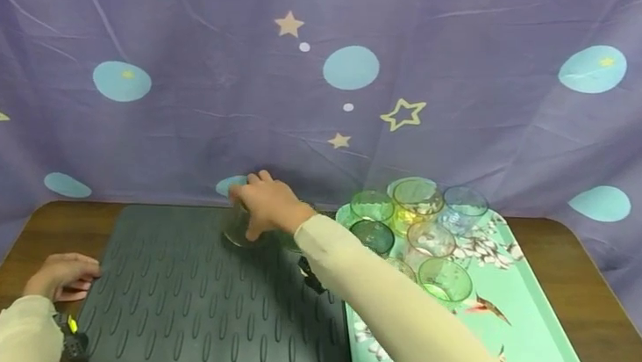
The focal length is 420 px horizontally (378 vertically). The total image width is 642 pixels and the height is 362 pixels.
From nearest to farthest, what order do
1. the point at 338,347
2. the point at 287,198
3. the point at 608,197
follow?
1. the point at 287,198
2. the point at 338,347
3. the point at 608,197

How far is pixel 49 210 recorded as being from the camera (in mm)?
737

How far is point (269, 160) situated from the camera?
27.14 inches

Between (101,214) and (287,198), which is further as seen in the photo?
(101,214)

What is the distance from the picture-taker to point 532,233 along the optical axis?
842 mm

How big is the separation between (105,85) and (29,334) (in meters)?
0.33

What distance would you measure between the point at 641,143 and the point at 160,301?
752mm

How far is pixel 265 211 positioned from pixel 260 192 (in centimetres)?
3.8

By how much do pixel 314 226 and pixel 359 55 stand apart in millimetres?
246

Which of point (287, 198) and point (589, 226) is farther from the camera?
point (589, 226)

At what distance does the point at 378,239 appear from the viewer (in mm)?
707

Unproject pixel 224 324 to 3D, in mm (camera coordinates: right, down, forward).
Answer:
(-146, 237, 636)

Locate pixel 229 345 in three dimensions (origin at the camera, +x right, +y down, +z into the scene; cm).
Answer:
(-13.3, 26.1, 61.7)

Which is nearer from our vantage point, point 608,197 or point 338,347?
point 338,347

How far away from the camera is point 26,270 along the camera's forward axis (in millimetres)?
660

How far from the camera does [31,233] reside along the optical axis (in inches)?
27.63

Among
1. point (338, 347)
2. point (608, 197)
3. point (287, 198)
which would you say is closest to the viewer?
point (287, 198)

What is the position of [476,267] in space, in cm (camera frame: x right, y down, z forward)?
(25.6, 15.8, 76.0)

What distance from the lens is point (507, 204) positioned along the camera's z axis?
2.688 feet

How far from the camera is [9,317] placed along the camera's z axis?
0.45 meters

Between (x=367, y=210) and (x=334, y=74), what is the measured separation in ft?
1.08

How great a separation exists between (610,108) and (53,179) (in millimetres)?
870

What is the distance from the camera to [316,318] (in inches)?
25.94
